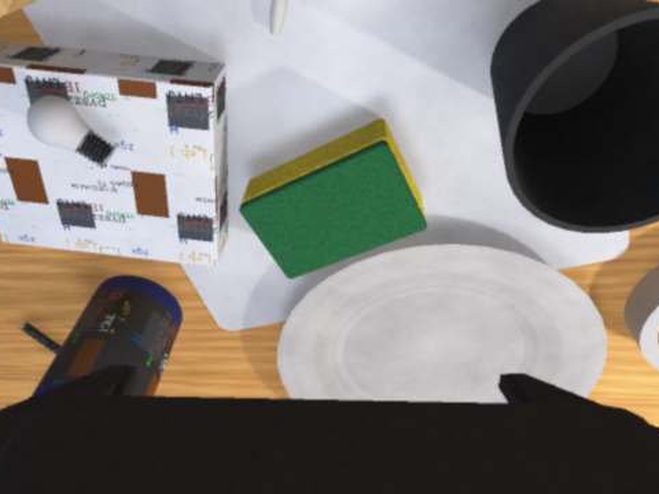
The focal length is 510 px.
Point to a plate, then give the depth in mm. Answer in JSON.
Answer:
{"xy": [440, 328], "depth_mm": 359}

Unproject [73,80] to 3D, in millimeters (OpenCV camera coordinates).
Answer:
(-120, -78, 229)

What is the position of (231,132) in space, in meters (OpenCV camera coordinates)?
(-0.055, -0.064, 0.279)

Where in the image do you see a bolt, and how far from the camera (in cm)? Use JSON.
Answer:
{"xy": [40, 336], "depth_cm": 37.9}

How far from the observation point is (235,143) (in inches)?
11.14

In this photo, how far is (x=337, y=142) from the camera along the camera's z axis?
27.3 centimetres

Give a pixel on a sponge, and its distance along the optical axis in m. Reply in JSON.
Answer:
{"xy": [335, 202], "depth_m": 0.265}

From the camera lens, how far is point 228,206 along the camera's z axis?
0.309 metres

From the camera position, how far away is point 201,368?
407 millimetres

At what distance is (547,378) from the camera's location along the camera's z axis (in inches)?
14.75

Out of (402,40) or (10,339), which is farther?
(10,339)

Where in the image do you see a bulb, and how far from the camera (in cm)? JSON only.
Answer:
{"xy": [66, 129], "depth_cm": 22.4}

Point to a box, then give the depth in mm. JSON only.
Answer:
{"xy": [126, 109], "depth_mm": 237}

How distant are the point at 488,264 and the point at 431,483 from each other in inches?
10.22

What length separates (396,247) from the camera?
32.3 centimetres

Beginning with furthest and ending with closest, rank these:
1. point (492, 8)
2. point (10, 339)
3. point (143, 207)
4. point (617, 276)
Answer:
point (10, 339) > point (617, 276) > point (143, 207) > point (492, 8)

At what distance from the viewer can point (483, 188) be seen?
29.5cm

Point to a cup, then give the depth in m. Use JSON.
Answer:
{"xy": [614, 110], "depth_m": 0.241}

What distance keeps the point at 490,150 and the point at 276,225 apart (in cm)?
12.3

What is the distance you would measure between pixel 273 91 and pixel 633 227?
175 mm

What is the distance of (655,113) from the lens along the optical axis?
221 mm

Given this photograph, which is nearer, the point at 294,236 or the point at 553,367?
the point at 294,236

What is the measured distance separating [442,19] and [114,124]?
16.5 centimetres
